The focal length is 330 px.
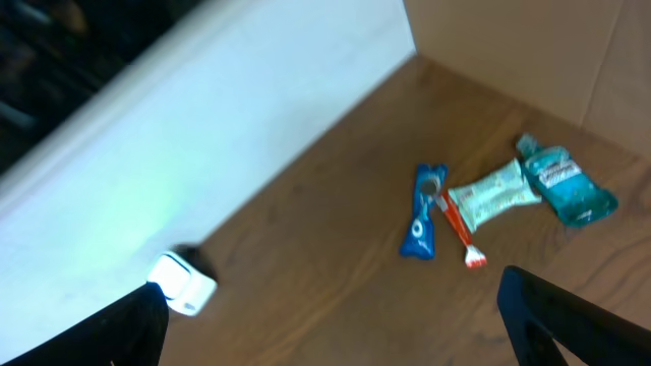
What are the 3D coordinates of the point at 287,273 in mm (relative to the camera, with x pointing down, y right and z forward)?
(190, -72, 679)

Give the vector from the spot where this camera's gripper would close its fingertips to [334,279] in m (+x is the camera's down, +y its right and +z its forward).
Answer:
(0.153, 0.023, 0.542)

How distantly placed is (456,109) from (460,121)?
0.04 metres

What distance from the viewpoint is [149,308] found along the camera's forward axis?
0.282 ft

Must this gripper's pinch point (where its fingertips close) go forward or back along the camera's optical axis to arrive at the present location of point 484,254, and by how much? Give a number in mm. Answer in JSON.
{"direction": "forward", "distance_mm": 461}

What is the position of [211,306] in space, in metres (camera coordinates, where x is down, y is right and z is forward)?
(0.270, -0.241, 0.711)

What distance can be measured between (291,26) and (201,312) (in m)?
0.62

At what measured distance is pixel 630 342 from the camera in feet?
0.19

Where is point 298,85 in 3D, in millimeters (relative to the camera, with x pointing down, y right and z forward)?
(-202, -50, 696)

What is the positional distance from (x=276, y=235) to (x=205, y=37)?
41.7 centimetres

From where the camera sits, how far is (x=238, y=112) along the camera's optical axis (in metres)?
0.66

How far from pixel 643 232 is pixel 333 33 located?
0.62 meters

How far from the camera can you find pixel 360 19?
683mm

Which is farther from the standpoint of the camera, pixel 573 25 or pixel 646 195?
pixel 646 195

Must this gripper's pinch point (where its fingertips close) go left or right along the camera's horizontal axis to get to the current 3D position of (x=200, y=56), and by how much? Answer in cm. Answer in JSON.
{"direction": "left", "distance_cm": 20.5}

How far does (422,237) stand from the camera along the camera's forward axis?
1.898ft

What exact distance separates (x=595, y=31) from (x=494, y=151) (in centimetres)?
24.5

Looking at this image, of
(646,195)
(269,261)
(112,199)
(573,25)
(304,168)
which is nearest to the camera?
(573,25)

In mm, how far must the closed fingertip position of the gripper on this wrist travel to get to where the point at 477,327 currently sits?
518

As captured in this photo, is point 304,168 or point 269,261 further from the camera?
point 304,168

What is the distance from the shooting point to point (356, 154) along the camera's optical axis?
0.76 meters

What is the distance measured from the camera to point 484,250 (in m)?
0.56

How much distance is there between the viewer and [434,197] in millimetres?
611

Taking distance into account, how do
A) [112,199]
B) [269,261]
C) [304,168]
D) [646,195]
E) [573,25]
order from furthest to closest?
[304,168] → [269,261] → [112,199] → [646,195] → [573,25]

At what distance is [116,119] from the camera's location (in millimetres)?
542

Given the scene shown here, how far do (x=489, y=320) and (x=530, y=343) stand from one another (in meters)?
0.51
